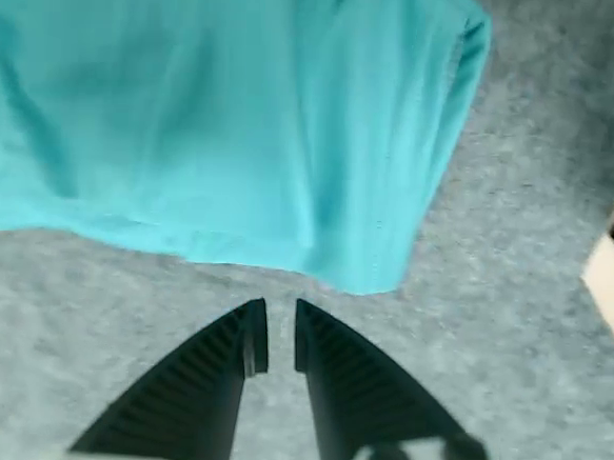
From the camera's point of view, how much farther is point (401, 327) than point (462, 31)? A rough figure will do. roughly 61 mm
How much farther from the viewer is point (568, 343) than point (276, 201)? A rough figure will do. roughly 54 mm
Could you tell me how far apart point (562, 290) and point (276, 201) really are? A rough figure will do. roughly 146 mm
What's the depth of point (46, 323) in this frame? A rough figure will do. roughly 222 mm
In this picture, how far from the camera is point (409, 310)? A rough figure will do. roughly 233 mm
